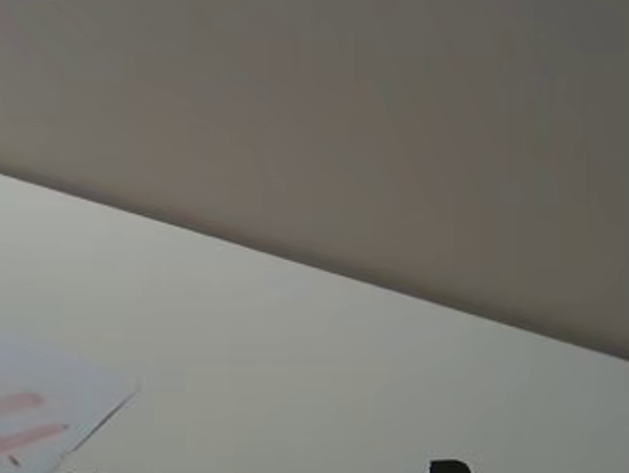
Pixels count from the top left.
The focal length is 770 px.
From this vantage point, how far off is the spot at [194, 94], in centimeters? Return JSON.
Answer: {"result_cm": 43.3}
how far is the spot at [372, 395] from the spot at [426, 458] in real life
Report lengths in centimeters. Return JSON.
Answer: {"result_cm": 4.2}
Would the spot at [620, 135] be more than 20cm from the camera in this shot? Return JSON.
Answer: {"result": true}
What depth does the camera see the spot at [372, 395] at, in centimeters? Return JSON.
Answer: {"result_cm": 35.4}
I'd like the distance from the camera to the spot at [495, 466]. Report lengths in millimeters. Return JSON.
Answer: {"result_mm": 325}
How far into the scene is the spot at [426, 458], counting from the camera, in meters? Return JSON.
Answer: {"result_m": 0.323}
